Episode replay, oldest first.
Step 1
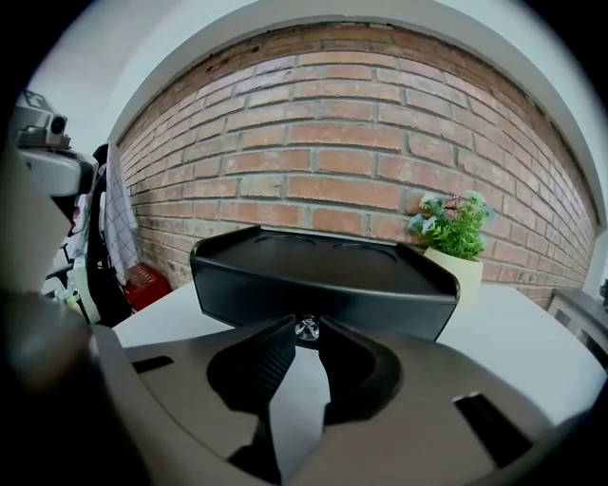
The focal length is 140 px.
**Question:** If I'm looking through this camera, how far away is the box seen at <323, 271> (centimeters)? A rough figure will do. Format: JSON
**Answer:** {"result_cm": 13}

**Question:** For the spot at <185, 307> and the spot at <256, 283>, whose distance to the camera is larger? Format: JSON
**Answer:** {"result": "spot at <185, 307>"}

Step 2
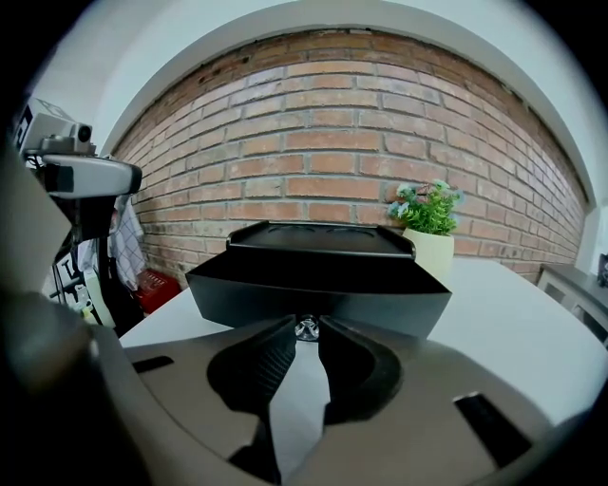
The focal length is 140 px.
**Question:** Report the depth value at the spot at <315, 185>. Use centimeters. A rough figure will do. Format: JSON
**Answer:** {"result_cm": 35}

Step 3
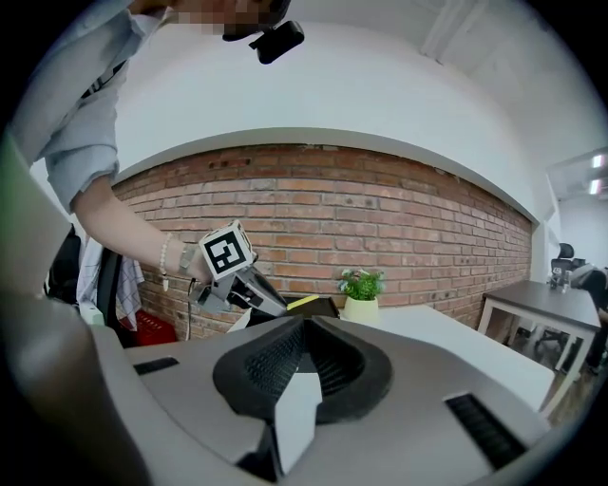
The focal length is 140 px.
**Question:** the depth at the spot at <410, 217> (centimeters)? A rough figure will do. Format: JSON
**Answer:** {"result_cm": 58}

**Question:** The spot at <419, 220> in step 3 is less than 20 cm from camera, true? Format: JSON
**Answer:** {"result": false}

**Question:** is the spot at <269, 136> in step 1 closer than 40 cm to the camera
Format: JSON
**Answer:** {"result": true}

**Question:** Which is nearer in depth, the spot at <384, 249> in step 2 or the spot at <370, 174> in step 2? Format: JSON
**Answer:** {"result": "spot at <384, 249> in step 2"}

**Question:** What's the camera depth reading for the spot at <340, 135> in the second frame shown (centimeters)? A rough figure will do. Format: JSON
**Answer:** {"result_cm": 30}

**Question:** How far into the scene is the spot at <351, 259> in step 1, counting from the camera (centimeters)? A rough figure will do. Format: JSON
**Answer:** {"result_cm": 15}

